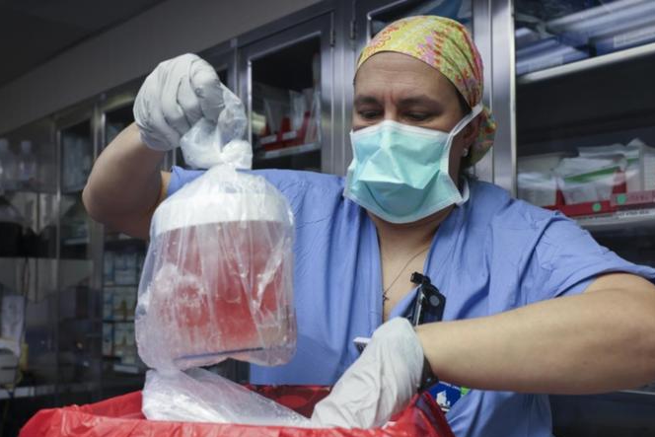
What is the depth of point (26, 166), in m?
3.953
